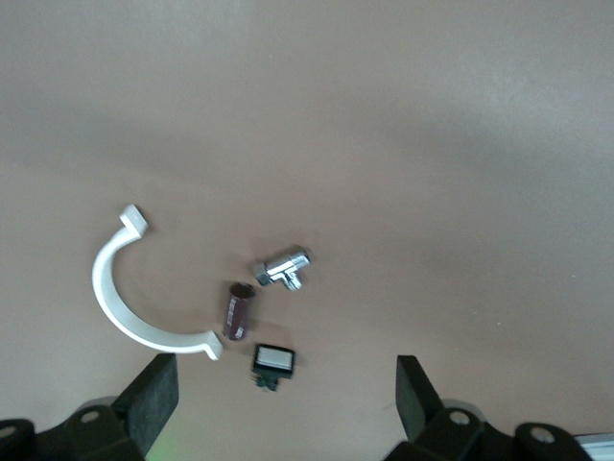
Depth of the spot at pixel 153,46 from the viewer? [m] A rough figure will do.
0.32 m
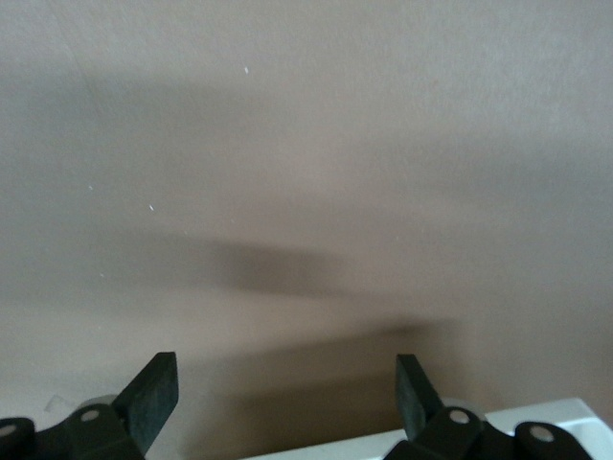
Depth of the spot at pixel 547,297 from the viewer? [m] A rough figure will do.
0.24 m
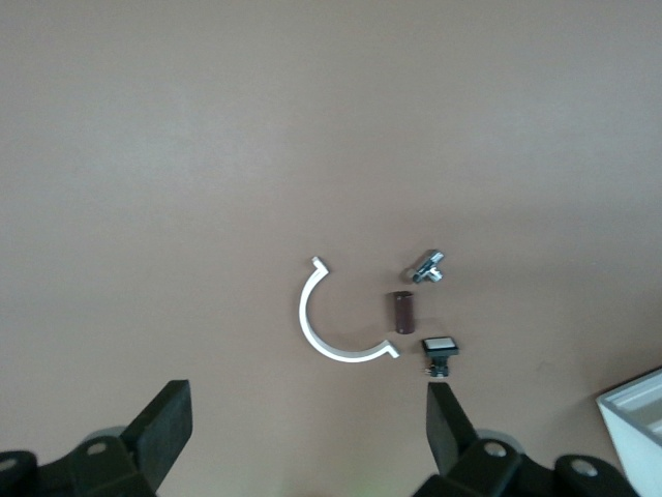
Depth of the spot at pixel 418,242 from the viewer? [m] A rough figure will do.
0.61 m
